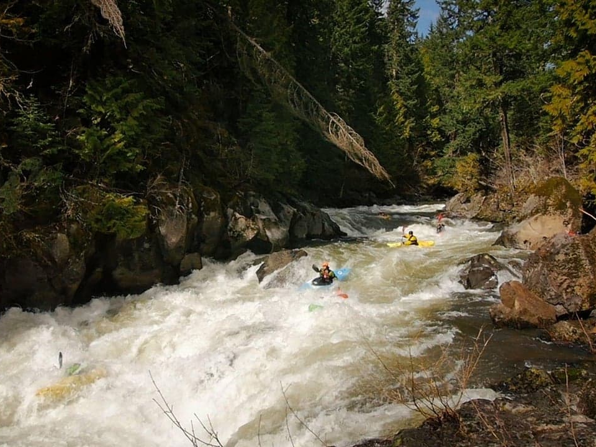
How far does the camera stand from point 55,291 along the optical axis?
821 cm

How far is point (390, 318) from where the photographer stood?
830 cm

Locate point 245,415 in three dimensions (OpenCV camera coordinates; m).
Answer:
(-0.69, 2.52, 5.37)

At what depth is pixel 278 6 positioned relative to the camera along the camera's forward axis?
18735 millimetres

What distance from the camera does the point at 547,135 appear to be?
17936mm

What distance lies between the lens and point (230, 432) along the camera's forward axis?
5.08 m

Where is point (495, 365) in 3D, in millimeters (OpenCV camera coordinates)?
(2874, 2079, 6062)

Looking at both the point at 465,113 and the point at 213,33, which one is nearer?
the point at 213,33

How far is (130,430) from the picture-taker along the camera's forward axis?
16.9 ft

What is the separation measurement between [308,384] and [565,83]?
12821 mm

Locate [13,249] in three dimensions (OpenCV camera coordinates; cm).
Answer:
(-526, 48, 751)

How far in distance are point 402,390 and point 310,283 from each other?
513 cm

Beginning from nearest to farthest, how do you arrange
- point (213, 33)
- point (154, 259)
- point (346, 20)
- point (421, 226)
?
point (154, 259) < point (213, 33) < point (421, 226) < point (346, 20)

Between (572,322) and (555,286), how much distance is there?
2.56 feet

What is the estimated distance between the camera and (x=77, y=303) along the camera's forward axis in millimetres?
8775

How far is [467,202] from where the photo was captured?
2382 cm

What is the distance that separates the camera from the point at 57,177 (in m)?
7.95

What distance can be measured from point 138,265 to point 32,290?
2251mm

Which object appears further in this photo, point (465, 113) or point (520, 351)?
point (465, 113)

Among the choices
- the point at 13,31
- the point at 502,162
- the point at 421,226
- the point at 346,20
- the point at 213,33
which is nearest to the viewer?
the point at 13,31

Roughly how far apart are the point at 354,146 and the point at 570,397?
29.0ft

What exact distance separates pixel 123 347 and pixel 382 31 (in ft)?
133

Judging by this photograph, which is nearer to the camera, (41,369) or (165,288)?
(41,369)
